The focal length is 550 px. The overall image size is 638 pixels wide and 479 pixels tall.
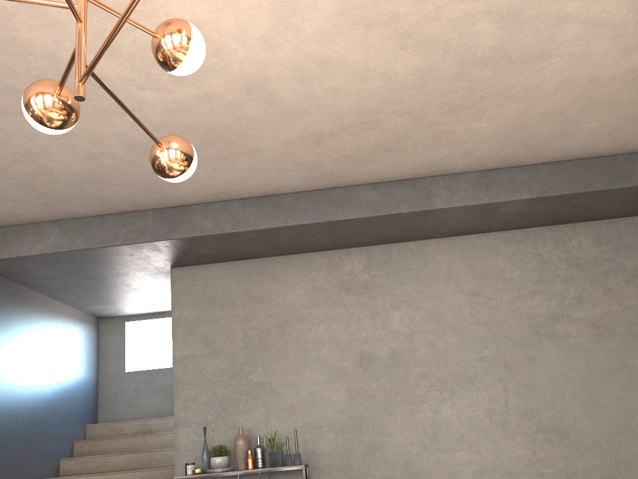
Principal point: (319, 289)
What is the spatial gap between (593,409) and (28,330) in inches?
211

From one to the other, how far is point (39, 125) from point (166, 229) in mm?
2761

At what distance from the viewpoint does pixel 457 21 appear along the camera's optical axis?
2890 mm

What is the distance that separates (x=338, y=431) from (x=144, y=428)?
2677 millimetres

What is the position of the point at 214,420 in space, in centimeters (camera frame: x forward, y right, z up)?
(499, -95, -118)

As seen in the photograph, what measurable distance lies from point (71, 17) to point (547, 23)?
2.44m

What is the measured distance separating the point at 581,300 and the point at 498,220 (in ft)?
3.49

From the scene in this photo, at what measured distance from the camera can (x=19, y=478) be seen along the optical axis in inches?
201

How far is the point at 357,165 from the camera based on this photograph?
171 inches

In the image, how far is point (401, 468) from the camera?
476 centimetres

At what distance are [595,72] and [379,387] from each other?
2.95 metres

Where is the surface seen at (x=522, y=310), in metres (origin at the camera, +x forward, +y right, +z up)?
(5.03, 1.86, -0.19)

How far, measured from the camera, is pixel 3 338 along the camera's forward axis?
16.7ft

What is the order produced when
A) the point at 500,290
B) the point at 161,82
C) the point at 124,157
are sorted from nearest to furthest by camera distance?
the point at 161,82 → the point at 124,157 → the point at 500,290

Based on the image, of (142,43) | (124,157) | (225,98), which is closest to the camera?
(142,43)

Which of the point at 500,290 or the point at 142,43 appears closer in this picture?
the point at 142,43

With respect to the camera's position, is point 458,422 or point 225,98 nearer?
point 225,98

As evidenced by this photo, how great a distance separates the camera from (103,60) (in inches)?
115

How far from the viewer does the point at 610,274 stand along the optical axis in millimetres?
5056

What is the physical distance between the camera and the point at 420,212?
4597 millimetres

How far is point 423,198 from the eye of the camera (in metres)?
4.59

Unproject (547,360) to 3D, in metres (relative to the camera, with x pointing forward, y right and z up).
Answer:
(4.90, 2.03, -0.63)

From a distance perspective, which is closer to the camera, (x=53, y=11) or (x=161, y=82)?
(x=53, y=11)
